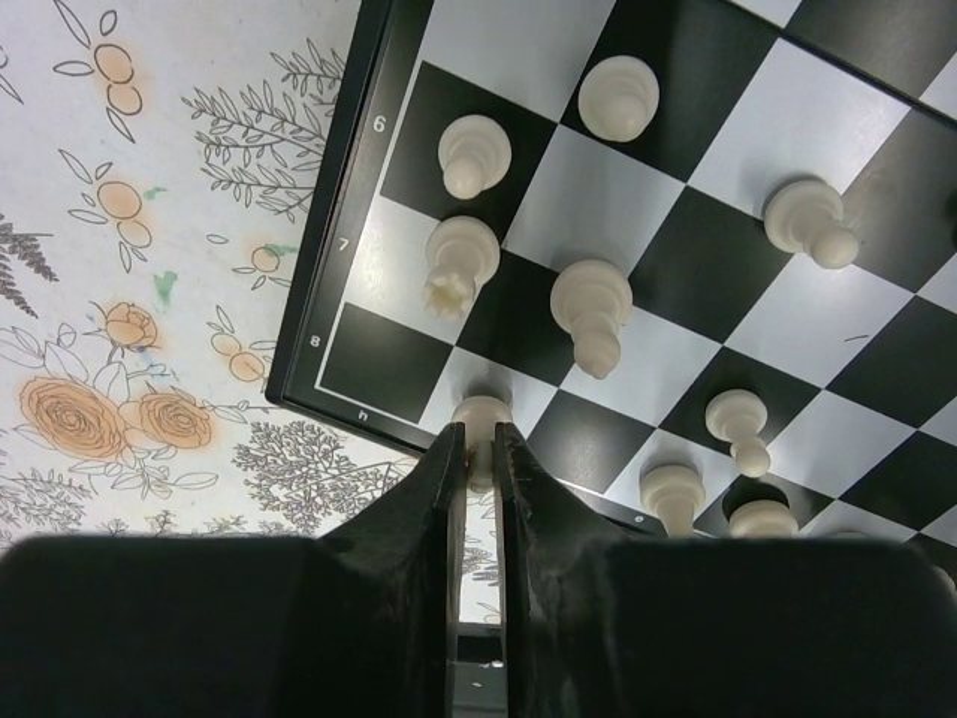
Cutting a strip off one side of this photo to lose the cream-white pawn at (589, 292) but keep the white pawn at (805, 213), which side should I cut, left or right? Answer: Left
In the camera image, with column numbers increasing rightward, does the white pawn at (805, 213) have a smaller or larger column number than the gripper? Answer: Larger
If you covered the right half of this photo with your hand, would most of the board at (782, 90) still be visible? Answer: No
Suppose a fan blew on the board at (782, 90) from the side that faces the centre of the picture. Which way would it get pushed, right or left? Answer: Right
